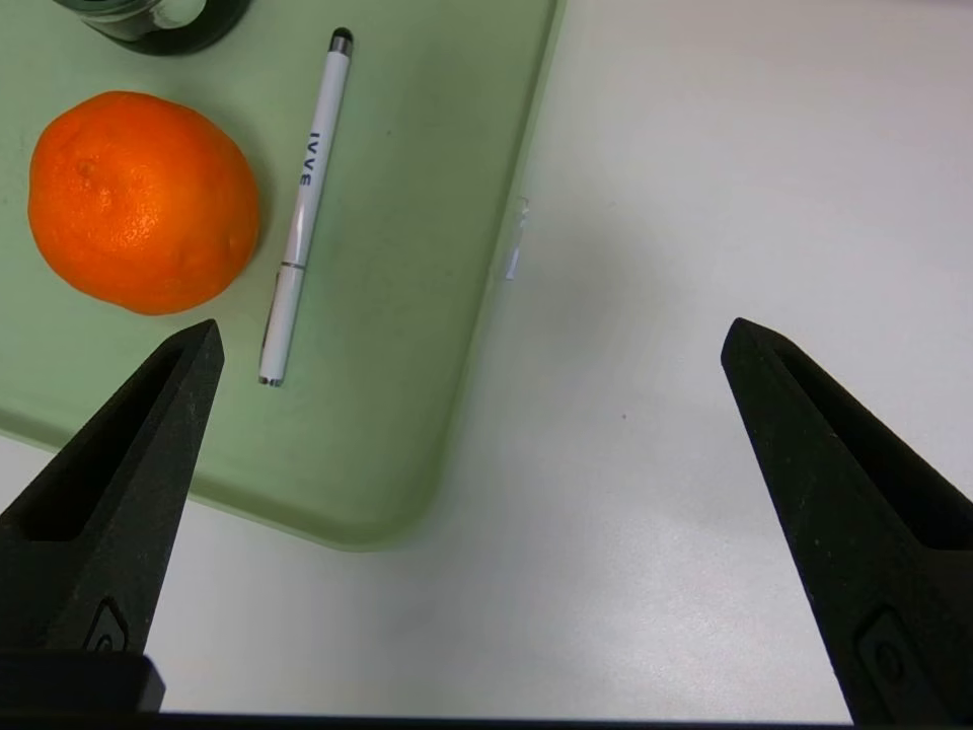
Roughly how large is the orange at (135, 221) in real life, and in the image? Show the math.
Physical size ≈ 6.7 cm
Edge pixels: (107, 301), (177, 104)
Size in pixels = sqrt((177 - 107)^2 + (301 - 104)^2) = 209 px
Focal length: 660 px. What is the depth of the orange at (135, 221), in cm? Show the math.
Depth = focal length * physical size / size in pixels = 660 * 6.7 / 209 = 21.2 cm
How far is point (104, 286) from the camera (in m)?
0.210
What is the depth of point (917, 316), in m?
0.214
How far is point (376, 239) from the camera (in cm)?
25.2
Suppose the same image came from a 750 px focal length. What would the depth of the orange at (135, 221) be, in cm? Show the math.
Depth = focal length * physical size / size in pixels = 750 * 6.7 / 209 = 24.0 cm
